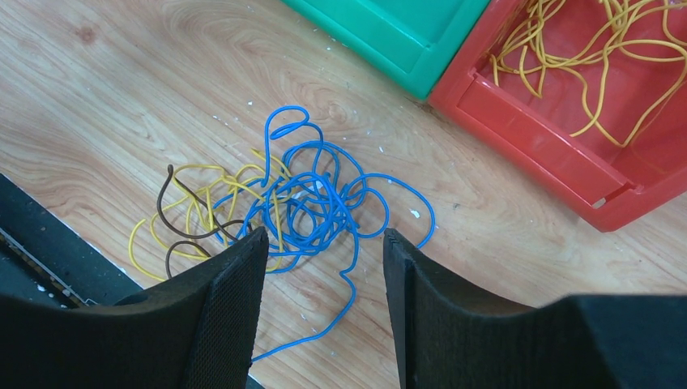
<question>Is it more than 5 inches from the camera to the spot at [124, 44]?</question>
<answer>Yes.</answer>
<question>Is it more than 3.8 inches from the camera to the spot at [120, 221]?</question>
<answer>Yes.</answer>
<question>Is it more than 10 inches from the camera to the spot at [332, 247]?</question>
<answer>No.</answer>
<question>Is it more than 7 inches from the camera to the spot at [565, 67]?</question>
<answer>Yes.</answer>
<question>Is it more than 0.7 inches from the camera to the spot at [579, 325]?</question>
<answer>Yes.</answer>
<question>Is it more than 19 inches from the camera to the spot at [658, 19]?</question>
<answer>No.</answer>
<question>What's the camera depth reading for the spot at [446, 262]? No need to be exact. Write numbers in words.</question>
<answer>Eight inches.</answer>
